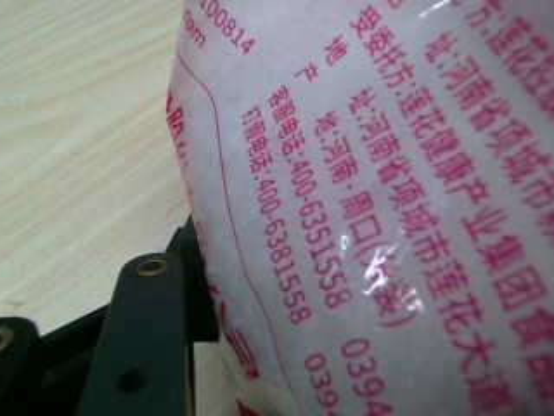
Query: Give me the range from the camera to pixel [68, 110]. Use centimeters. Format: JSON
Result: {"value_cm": 14.6}
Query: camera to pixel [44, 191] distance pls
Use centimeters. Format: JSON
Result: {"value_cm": 12.8}
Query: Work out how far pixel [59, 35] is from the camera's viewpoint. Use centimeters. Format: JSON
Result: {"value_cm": 17.0}
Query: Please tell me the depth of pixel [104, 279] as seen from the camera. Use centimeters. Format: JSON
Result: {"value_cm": 11.1}
